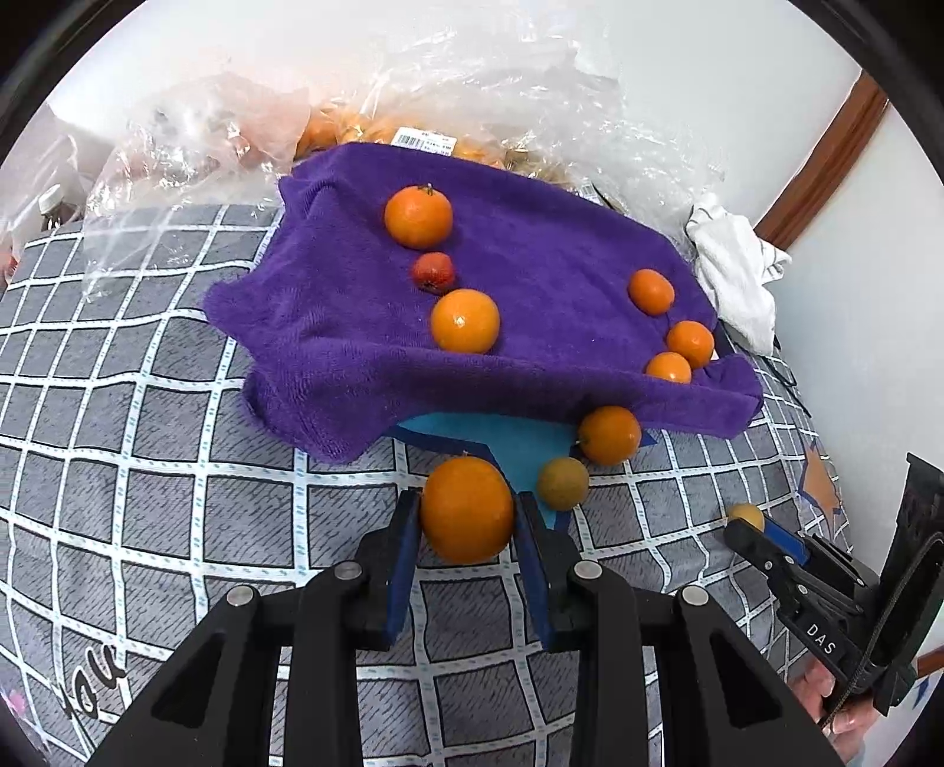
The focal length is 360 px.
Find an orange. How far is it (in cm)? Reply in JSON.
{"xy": [466, 507], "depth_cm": 10.4}
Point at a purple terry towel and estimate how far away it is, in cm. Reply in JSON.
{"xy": [329, 318], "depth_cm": 13.7}
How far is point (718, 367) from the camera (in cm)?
26.1
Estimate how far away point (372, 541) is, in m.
0.087
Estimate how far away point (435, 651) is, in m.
0.114
